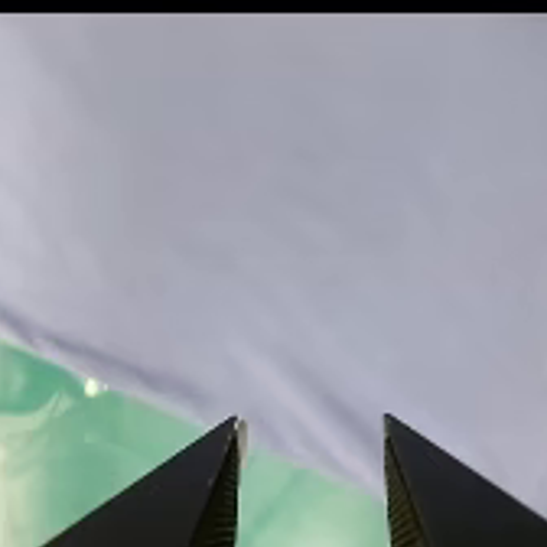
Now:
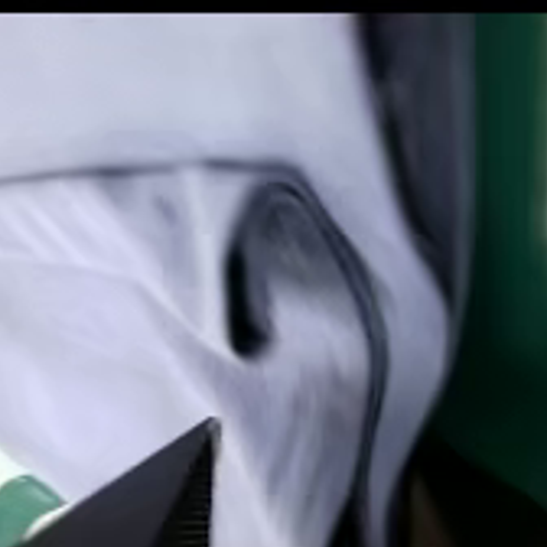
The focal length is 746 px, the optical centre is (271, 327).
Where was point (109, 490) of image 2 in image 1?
on the gripper
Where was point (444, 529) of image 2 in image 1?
on the gripper
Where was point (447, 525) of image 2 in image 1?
on the gripper
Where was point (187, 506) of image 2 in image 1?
on the gripper
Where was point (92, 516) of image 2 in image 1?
on the gripper
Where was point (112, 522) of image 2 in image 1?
on the gripper
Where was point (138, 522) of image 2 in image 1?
on the gripper
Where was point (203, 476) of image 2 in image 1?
on the gripper
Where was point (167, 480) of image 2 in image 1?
on the gripper
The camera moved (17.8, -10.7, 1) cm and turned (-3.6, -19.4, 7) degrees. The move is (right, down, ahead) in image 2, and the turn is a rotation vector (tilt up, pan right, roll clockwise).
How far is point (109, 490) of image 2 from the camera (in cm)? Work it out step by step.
Same point in image 1: it moves with the camera, so can't triangulate
Depth ≈ 12.6 cm
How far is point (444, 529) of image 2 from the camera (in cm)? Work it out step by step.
Same point in image 1: it moves with the camera, so can't triangulate
Depth ≈ 14.1 cm
